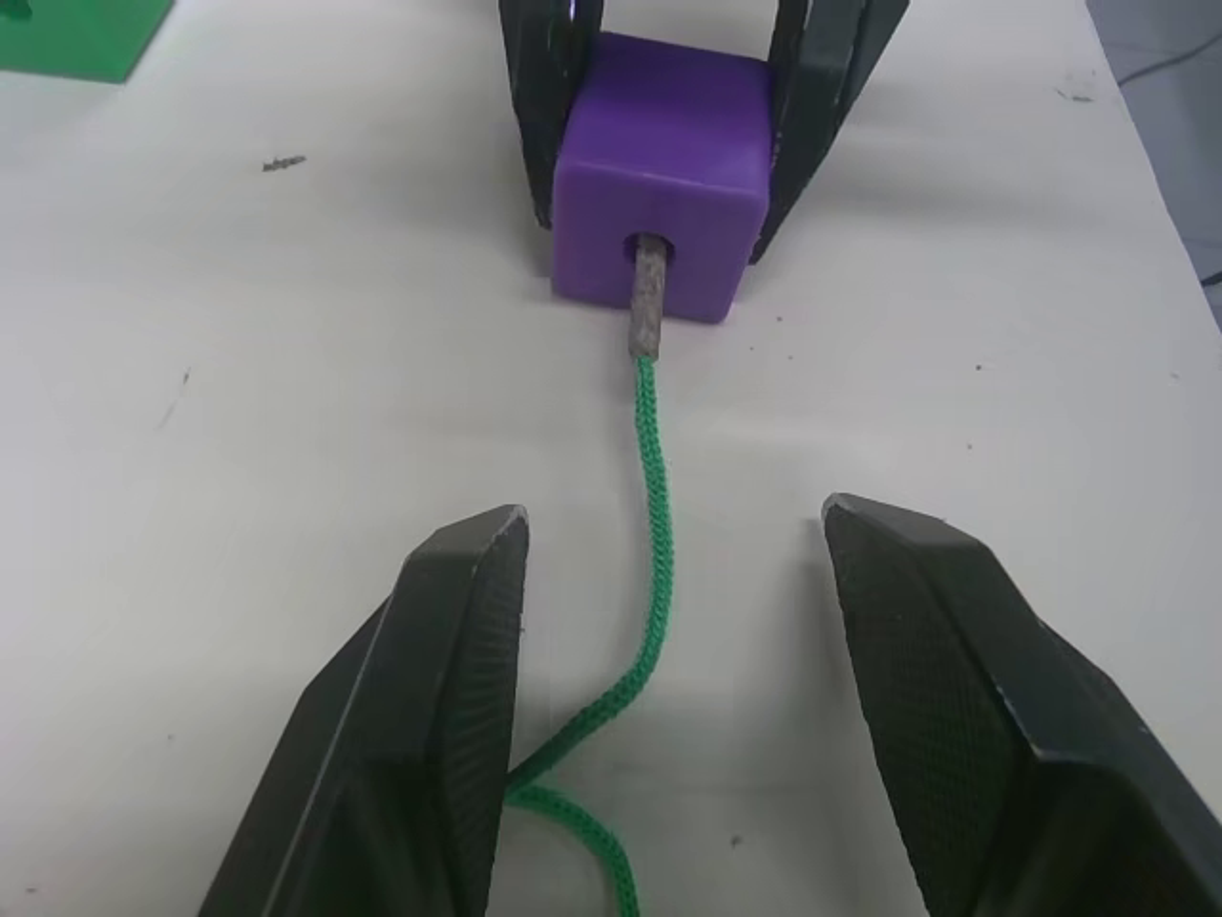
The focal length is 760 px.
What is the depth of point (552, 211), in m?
0.10
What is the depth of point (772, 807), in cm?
8.6
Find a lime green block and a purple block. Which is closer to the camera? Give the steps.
Lime green block: at (86, 39), depth ~ 13.5 cm
Purple block: at (669, 138), depth ~ 10.0 cm
Compare the depths: 10.0 < 13.5
Answer: purple block
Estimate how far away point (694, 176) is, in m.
0.10
